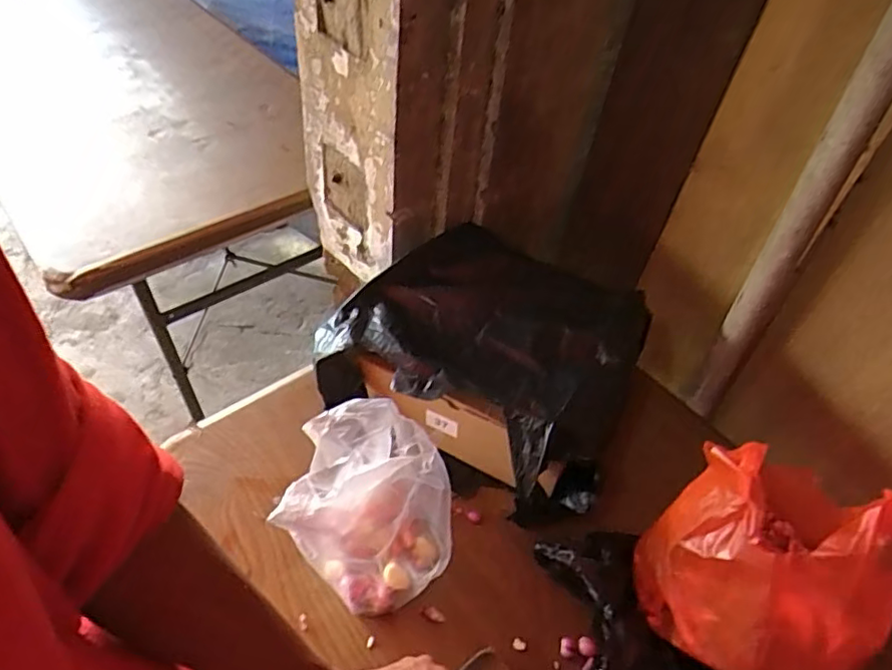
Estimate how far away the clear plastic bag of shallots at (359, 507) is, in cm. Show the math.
Edge pixels: (303, 425), (440, 575)
Real size ≈ 18.9 cm
Size in the image = √((440 - 303)² + (575 - 425)²) = 203 px
Focal length ≈ 600 px
Distance = focal length · real size / size in the image = 600 · 18.9 / 203 = 55.9 cm
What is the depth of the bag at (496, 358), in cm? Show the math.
Edge pixels: (325, 319), (607, 437)
Real size ≈ 37.5 cm
Size in the image = √((607 - 325)² + (437 - 319)²) = 306 px
Distance = focal length · real size / size in the image = 600 · 37.5 / 306 = 73.5 cm
